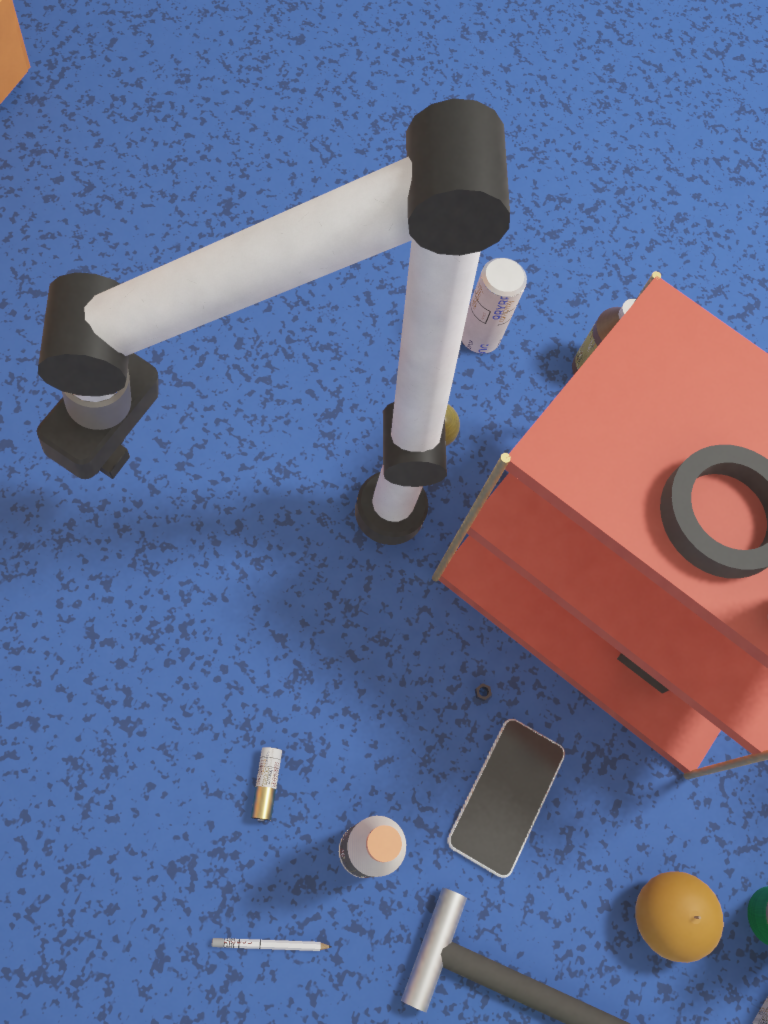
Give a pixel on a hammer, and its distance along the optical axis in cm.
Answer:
(486,972), 93.0 cm

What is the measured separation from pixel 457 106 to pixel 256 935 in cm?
77.1

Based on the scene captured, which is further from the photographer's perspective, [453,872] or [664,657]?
[453,872]

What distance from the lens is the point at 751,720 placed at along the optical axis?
90.0cm

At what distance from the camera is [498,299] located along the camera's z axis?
1.099 m

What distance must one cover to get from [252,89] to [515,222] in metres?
0.407

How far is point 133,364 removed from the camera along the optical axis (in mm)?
843

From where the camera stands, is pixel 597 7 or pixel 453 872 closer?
pixel 453 872

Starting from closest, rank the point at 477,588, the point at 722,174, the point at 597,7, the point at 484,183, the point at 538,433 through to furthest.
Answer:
the point at 484,183
the point at 538,433
the point at 477,588
the point at 722,174
the point at 597,7

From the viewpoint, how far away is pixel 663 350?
2.787ft

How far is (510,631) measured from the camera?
3.514 ft

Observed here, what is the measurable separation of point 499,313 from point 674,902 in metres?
0.658

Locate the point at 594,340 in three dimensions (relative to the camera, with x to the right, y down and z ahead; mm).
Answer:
(251, -205, 1145)

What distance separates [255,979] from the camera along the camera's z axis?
0.925 metres

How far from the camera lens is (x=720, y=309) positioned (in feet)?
4.220

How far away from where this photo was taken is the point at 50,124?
1.259 metres

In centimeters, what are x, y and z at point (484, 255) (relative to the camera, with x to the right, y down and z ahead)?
(13.3, -33.9, 127.0)

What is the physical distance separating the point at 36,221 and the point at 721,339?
840mm

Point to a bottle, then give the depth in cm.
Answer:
(372, 847), 82.5 cm
